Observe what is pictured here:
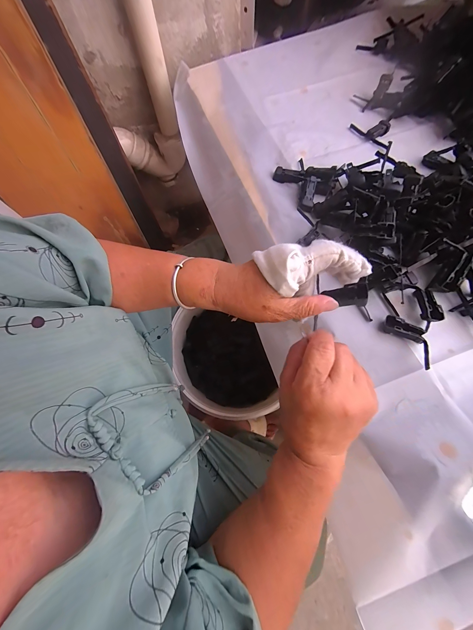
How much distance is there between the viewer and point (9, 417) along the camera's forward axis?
0.15m

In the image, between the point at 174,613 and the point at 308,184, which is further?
the point at 308,184

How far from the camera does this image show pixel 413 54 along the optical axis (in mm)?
468

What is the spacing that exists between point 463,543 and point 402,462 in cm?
7.6

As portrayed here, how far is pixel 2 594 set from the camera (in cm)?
12.2

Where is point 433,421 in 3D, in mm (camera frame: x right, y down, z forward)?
(210, 113, 264)

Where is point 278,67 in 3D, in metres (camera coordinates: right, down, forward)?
(0.086, -0.514, 0.493)

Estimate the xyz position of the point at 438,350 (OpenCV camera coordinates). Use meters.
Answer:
(0.242, 0.042, 0.294)

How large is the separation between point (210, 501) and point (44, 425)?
0.825 ft

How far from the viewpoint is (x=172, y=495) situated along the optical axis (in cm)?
21.7

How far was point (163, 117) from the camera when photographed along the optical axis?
2.038 feet

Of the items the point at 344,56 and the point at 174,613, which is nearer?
the point at 174,613

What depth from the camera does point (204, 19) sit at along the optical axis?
48.2 cm

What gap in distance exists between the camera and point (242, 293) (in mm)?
226

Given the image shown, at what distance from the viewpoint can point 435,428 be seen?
260mm

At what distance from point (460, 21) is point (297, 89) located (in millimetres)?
285

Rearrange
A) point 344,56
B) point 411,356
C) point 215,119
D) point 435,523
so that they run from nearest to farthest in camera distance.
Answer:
point 435,523, point 411,356, point 215,119, point 344,56

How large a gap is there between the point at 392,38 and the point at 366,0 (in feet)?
0.99

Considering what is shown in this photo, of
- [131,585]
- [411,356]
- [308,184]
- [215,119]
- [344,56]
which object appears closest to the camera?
[131,585]

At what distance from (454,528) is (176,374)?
420mm

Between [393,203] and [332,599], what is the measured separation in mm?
902

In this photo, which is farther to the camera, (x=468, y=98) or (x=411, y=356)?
(x=468, y=98)

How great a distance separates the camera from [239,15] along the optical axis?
49.8 cm
